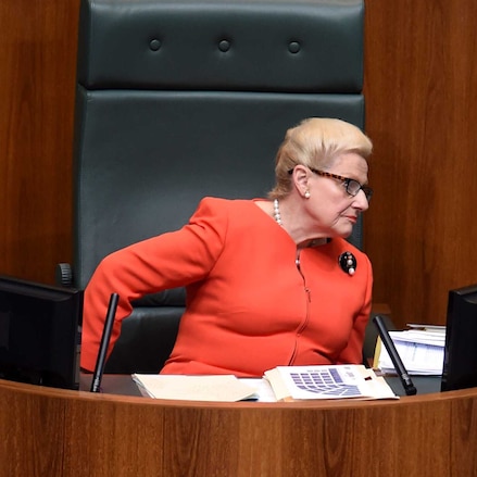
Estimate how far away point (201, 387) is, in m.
12.64
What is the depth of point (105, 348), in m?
12.61
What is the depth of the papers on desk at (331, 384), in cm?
1267.9
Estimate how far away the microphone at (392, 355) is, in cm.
1268.7
